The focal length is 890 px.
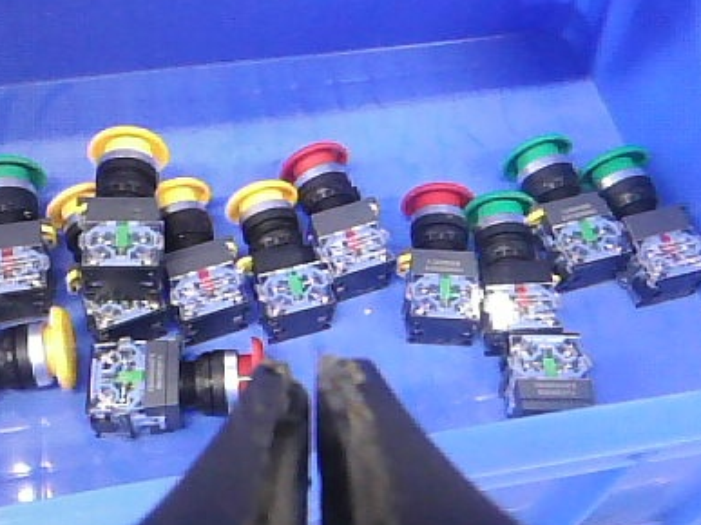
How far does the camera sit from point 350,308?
1.478 feet

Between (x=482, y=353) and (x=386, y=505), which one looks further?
(x=482, y=353)

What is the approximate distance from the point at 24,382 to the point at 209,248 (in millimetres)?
103

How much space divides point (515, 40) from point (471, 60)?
35 mm

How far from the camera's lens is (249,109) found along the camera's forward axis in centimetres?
51.1

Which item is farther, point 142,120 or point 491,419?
point 142,120

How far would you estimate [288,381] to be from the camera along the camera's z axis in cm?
11.0

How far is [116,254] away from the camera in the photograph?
39.1 centimetres

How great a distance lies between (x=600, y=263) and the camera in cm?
44.5

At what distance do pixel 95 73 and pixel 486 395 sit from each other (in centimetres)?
28.5

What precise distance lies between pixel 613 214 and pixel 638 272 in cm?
3.5

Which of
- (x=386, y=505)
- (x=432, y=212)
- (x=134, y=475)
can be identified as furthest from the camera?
(x=432, y=212)

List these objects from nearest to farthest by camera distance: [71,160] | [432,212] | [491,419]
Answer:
1. [491,419]
2. [432,212]
3. [71,160]

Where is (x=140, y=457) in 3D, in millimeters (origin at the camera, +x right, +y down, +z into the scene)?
(-94, 87, 400)

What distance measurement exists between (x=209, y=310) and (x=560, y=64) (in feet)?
0.913

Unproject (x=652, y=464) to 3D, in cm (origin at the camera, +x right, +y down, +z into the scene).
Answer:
(9.4, 6.3, 28.8)

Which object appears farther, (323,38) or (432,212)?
(323,38)

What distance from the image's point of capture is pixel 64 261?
0.438 m

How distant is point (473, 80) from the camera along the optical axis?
0.538m

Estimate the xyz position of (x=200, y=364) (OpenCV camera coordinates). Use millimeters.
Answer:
(-68, 46, 399)

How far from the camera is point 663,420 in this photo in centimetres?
25.7

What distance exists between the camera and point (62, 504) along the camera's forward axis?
22.8 centimetres

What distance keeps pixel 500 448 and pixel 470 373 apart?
18.8 centimetres
